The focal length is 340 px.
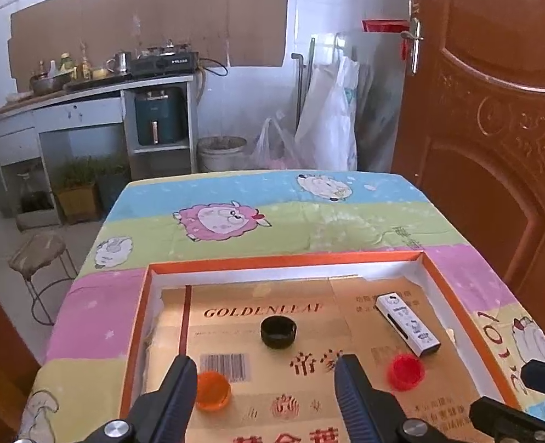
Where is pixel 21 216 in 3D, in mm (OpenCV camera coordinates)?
(-1512, -98, 1629)

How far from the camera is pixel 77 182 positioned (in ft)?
5.539

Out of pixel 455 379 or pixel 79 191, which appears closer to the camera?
pixel 455 379

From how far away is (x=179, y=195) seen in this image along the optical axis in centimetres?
53.6

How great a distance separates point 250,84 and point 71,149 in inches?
45.35

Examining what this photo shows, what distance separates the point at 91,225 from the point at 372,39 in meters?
1.930

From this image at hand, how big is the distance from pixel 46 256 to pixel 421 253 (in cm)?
117.1

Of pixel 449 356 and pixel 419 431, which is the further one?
pixel 449 356

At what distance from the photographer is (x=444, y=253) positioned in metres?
0.420

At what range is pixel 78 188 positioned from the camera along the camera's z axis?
162.8 centimetres

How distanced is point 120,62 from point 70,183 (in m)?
0.768

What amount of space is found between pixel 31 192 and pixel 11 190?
5.36 inches

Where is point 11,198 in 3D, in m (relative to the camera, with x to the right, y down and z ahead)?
(-1.554, -0.209, 1.581)

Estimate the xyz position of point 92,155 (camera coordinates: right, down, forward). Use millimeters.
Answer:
(-1068, -434, 1803)

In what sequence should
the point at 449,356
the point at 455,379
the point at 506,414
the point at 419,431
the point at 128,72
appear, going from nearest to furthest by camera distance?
the point at 419,431 < the point at 506,414 < the point at 455,379 < the point at 449,356 < the point at 128,72

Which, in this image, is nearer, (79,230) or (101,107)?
(101,107)

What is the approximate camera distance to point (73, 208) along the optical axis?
5.474ft

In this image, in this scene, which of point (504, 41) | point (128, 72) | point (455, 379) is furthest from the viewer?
point (128, 72)

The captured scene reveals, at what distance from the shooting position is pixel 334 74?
1388 millimetres

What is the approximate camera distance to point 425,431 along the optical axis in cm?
6.6

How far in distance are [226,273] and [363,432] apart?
27.0cm

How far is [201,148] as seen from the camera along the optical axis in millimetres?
1863

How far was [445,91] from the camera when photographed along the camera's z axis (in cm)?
79.7
